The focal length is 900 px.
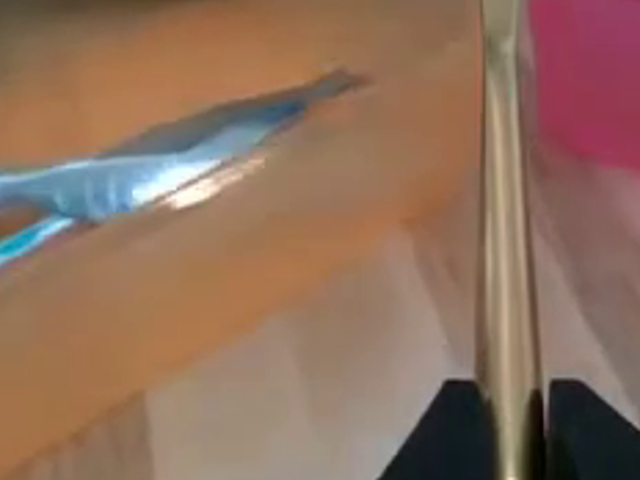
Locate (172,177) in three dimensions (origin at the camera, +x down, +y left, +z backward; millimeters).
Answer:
(-20, 47, -296)

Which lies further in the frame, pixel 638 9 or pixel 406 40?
pixel 406 40

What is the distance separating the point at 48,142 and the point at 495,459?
11.22 inches

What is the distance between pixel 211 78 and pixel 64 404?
0.157 meters

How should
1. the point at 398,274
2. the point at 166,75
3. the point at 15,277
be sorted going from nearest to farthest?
the point at 15,277 → the point at 398,274 → the point at 166,75

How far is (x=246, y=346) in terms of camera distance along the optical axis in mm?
266

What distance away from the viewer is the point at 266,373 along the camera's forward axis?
25.8cm

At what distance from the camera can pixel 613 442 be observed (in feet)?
0.270

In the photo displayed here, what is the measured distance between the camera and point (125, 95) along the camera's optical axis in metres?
0.353

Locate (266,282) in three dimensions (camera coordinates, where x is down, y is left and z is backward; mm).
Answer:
(13, 15, -266)

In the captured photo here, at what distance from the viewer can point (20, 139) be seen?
1.116 ft

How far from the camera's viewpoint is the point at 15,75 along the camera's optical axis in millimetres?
367

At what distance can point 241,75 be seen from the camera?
356 millimetres

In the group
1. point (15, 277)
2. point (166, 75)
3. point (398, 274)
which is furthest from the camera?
point (166, 75)

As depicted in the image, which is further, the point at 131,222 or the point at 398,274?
the point at 398,274

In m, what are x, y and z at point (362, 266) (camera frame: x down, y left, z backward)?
(0.008, -0.014, -0.284)

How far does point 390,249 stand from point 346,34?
0.100 meters

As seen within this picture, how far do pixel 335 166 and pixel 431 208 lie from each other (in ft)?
0.175

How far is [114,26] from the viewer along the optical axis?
1.264 ft

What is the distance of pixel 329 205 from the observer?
0.868 ft

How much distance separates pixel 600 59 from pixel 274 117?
110 millimetres

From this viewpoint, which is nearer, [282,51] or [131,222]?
[131,222]

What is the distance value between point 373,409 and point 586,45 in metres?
0.132
